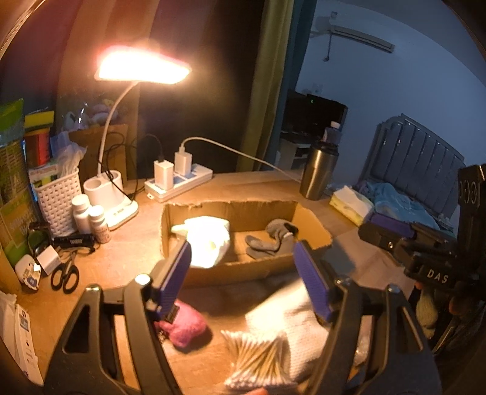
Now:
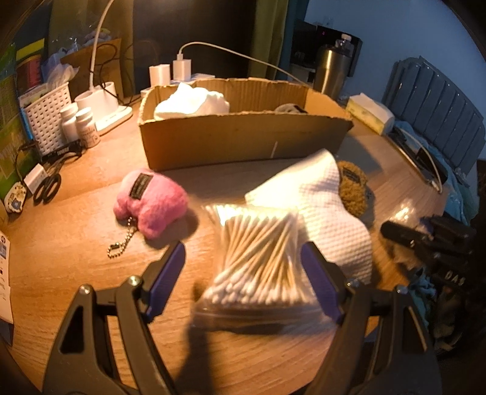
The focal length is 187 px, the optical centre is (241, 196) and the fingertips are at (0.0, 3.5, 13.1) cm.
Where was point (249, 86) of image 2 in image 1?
[247, 206]
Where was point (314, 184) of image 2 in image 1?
[295, 309]
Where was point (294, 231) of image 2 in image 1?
[279, 346]
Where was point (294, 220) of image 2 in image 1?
[280, 339]
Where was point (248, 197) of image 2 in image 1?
[247, 318]
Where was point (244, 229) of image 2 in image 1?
[248, 348]
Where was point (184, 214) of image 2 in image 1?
[203, 331]
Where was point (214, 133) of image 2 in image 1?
[222, 271]
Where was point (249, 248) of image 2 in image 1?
[251, 359]
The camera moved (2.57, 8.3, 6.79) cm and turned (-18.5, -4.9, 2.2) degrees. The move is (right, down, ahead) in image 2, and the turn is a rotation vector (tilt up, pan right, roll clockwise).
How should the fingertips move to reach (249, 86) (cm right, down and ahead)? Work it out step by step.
Same point in image 1: (247, 206)
Lens distortion: too large to triangulate
Estimated depth ≈ 25.7 cm
Right of the camera ≈ 1.3 cm
Down from the camera ≈ -17.4 cm
From the fingertips = (right, down, depth) − fingertips = (1.3, -17.4, 25.7) − (0.0, 3.5, 13.1) = (1.3, -20.9, 12.6) cm
Between the fingers? no
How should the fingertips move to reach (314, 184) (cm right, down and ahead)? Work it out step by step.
Same point in image 1: (295, 309)
Lens distortion: too large to triangulate
Estimated depth ≈ 16.3 cm
Right of the camera ≈ 6.8 cm
Down from the camera ≈ -1.1 cm
From the fingertips = (right, down, depth) − fingertips = (6.8, -1.1, 16.3) − (0.0, 3.5, 13.1) = (6.8, -4.6, 3.2) cm
Between the fingers? no
